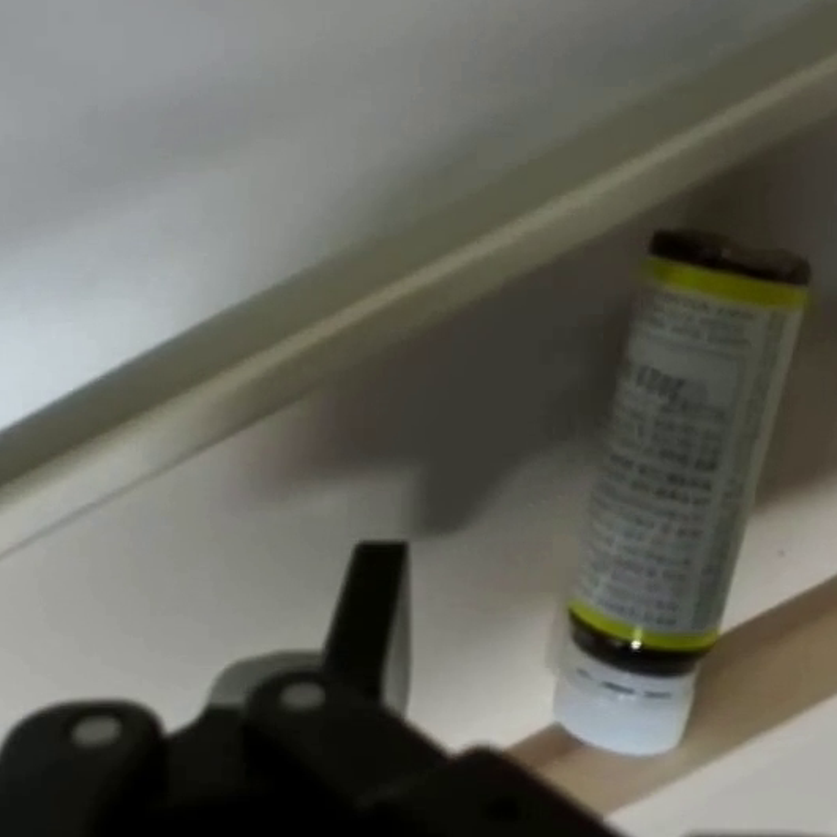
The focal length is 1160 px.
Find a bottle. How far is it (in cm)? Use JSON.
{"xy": [724, 289], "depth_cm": 16.4}
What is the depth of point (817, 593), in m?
0.204
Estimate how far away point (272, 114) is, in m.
0.170
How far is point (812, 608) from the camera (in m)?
0.201
